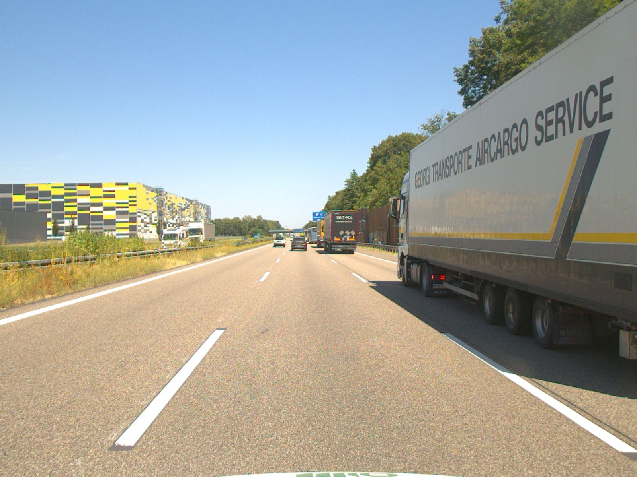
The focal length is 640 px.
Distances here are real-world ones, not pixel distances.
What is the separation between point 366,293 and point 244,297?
11.2 ft

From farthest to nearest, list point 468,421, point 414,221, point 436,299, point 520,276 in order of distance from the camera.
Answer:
point 414,221 → point 436,299 → point 520,276 → point 468,421

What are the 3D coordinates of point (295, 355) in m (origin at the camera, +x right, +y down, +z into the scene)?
(-0.30, 1.45, 8.37)

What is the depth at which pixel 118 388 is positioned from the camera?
250 inches

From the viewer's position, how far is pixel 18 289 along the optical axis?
14545 millimetres

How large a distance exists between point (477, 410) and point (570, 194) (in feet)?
12.1

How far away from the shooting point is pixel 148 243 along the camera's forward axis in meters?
34.3

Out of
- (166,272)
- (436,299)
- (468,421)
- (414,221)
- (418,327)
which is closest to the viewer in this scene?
(468,421)

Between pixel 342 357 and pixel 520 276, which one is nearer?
pixel 342 357

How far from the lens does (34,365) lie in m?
7.58

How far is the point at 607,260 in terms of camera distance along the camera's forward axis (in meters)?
7.19

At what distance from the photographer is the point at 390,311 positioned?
43.8ft

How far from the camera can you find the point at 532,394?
20.9ft

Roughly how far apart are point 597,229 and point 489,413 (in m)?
2.95

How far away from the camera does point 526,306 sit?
10539 millimetres

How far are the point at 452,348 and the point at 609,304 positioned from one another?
7.75 feet

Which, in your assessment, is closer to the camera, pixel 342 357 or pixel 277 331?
pixel 342 357

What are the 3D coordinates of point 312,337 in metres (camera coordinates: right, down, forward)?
(-0.09, 1.43, 9.68)

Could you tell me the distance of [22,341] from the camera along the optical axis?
9090mm

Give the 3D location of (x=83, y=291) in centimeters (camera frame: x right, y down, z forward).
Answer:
(-650, 140, 1773)

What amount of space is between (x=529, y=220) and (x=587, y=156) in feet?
6.41

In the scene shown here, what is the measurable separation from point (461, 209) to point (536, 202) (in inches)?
167

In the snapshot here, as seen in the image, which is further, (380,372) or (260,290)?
(260,290)
